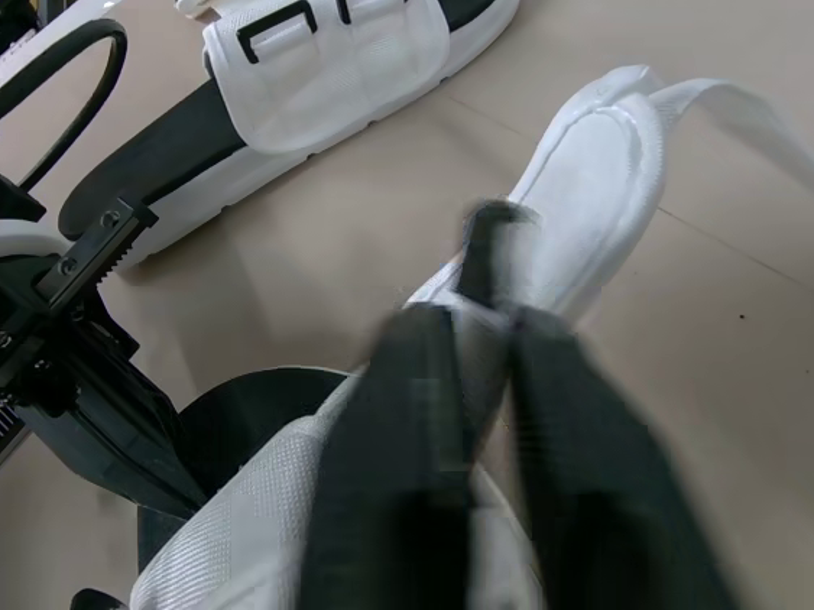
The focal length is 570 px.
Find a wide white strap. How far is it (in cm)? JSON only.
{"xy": [344, 39], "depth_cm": 24.7}
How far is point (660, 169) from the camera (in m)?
0.10
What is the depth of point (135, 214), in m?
0.17
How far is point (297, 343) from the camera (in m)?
0.23
